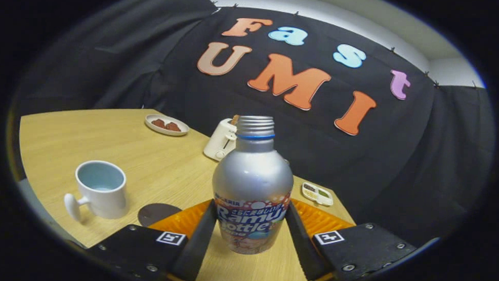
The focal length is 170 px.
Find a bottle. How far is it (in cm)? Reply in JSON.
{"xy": [252, 183], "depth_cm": 10.6}
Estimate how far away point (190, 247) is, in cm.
6.7
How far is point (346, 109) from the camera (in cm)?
71.5
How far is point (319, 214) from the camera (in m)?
0.108
